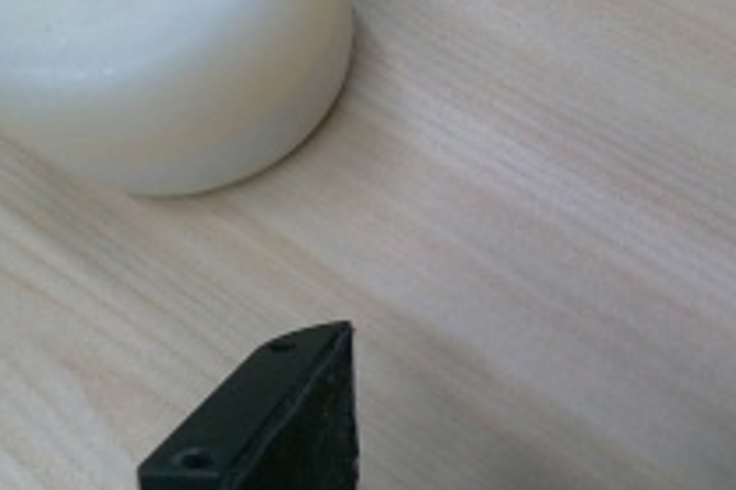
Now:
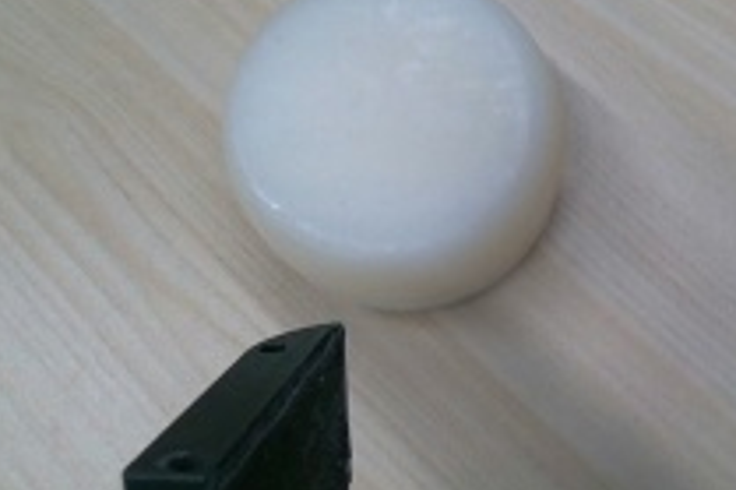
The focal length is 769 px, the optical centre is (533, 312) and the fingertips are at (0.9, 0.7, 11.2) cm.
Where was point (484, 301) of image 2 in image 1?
[289, 174]
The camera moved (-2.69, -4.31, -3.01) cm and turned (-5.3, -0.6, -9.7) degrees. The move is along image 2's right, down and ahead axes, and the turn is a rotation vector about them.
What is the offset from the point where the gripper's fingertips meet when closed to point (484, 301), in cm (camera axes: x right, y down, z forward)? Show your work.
Same point in image 1: (289, 174)
Lens distortion: small
Corrected for the turn = (289, 174) rotated by (5.3, 0.6, 9.7) degrees = (325, 60)
Parallax in y = 60 - 301 = -241 px
Pixels from centre = 60 - 312 = -252 px
Depth = (focal length * move down - pixels from centre * move ahead) / parallax = (769 * (-4.31) - (-252) * (-3.01)) / (-241) = (-3314.39 - 758.52) / (-241) = -4072.91 / (-241) = 16.9 cm
Right of the camera = (x - centre x) * depth / focal length = (484 - 533) * 16.9 / 769 = -1.1 cm
Down from the camera = (y - centre y) * depth / focal length = (301 - 312) * 16.9 / 769 = -0.2 cm
From the fingertips = (right, down, depth) - fingertips = (-1.1, -0.2, 16.9) - (0.9, 0.7, 11.2) = (-2.0, -0.9, 5.7) cm
Would closing now pinch that exact spot? no
